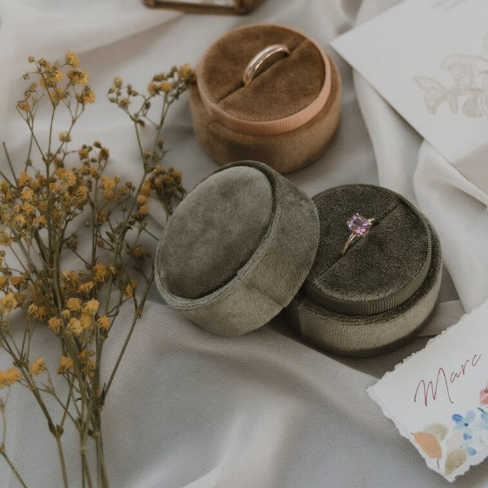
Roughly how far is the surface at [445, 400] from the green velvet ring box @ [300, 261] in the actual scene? Approximately 2.8 inches.
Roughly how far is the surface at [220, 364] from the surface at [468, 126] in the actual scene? Approximately 5.3 inches.
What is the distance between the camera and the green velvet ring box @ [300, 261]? 21.4 inches, roughly.
